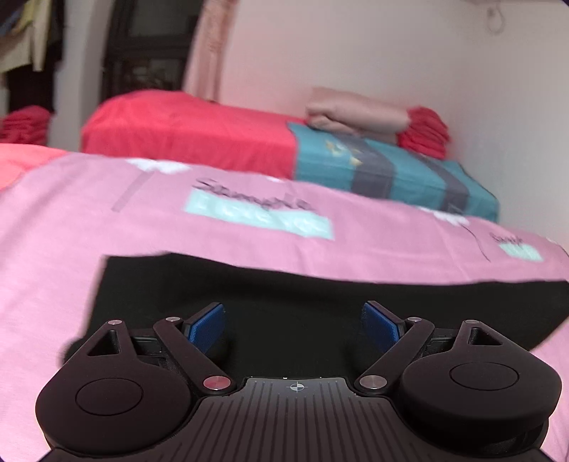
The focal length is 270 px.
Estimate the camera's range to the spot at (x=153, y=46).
119.3 centimetres
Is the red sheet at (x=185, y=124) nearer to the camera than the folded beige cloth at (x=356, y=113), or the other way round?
the red sheet
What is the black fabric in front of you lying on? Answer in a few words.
A pink printed sheet
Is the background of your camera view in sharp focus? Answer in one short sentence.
No, the background looks soft and blurry.
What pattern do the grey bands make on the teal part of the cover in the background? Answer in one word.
Stripes
